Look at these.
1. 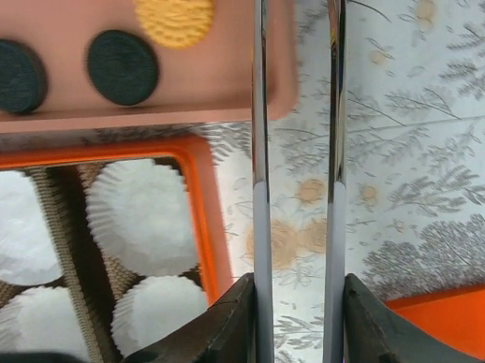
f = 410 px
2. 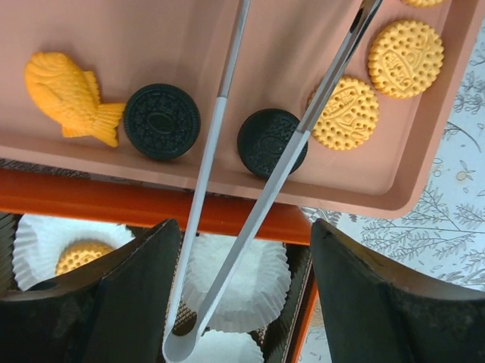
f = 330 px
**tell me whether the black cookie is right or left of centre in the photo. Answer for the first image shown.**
left

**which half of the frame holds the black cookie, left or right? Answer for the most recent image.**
left

